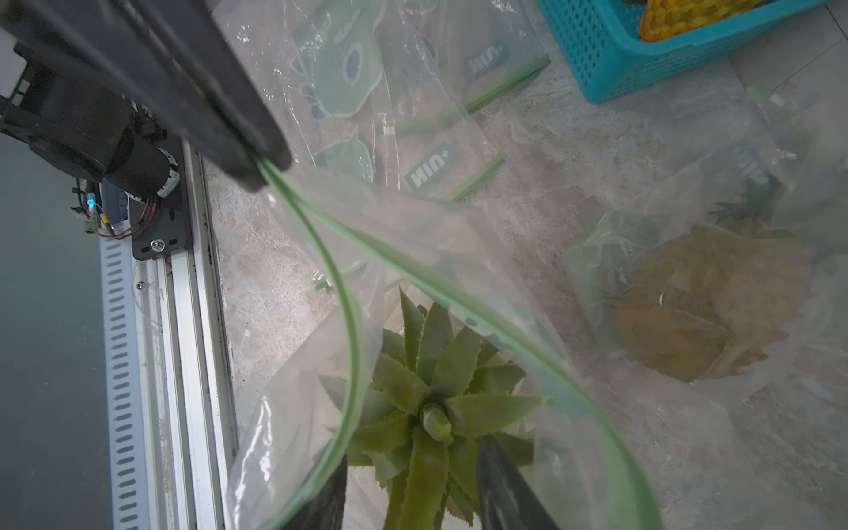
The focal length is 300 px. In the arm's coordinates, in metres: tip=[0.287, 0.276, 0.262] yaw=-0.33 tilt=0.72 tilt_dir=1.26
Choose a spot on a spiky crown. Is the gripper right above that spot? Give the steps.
Spiky crown: at (431, 403)
Where the gripper would land: (413, 438)
Error right in the image ≈ 0.007 m
Error up in the image ≈ 0.012 m
Image right, in the arm's axes = (cos(yaw), sin(yaw)) = (cos(-0.33), sin(-0.33)) = (0.946, -0.324)
Image up, in the arm's axes = (-sin(yaw), cos(yaw)) = (0.324, 0.946)
Move = error right × image right + error up × image up = 0.007 × (0.946, -0.324) + 0.012 × (0.324, 0.946) = (0.011, 0.009) m
Target = tip + move = (0.287, 0.276) + (0.011, 0.009) = (0.298, 0.285) m
Distance to move = √(0.011² + 0.009²) = 0.014 m
Lined up (within 0.02 m)? 0.014 < 0.02, so yes
